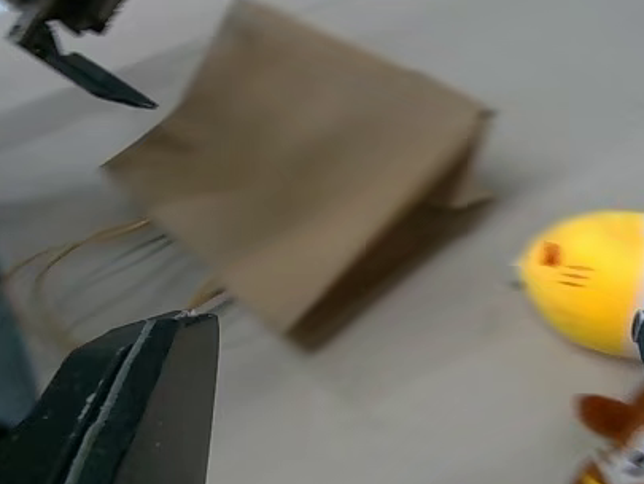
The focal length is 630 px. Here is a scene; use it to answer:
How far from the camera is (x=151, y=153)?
0.39 metres

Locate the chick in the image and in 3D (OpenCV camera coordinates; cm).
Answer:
(638, 282), at (11.8, 1.5, 22.6)

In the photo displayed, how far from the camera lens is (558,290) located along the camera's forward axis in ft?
0.80

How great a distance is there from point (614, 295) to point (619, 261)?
0.51 inches

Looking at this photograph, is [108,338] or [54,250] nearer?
[108,338]

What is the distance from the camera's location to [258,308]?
0.29 meters

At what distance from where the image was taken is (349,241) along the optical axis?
11.36 inches

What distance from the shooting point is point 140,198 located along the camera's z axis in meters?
0.38

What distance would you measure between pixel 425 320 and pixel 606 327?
8.1 cm

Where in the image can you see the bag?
(304, 164)

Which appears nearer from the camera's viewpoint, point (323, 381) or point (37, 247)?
point (323, 381)

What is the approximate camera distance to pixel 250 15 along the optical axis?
1.275 ft

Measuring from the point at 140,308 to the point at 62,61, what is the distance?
16.3 centimetres

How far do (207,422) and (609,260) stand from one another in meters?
0.19

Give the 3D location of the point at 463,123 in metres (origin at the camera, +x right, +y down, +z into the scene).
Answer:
(0.065, -0.054, 0.286)

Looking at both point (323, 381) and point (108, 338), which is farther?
point (323, 381)

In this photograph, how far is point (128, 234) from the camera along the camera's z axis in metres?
0.38

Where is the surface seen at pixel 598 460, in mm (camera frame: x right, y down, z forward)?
(89, 71, 193)

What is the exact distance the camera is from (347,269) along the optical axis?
1.030ft
